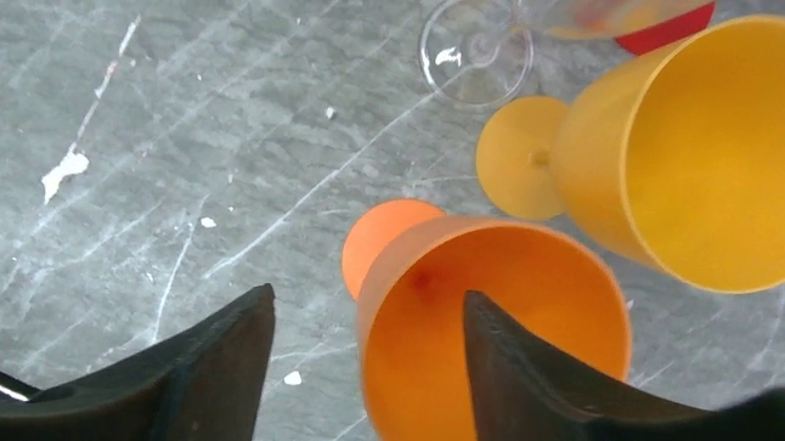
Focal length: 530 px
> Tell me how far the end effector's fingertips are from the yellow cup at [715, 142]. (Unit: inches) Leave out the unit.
6.3
